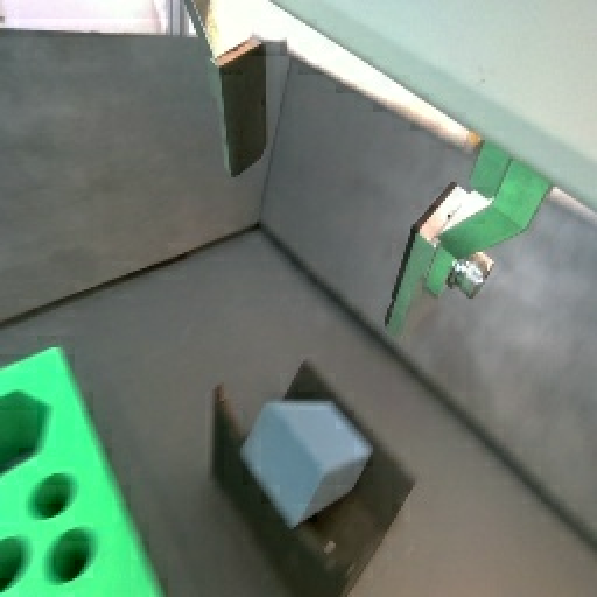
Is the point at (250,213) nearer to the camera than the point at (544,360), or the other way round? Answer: The point at (544,360)
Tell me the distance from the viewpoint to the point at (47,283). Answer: 14.2 inches
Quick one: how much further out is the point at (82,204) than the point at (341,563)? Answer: 7.4 inches
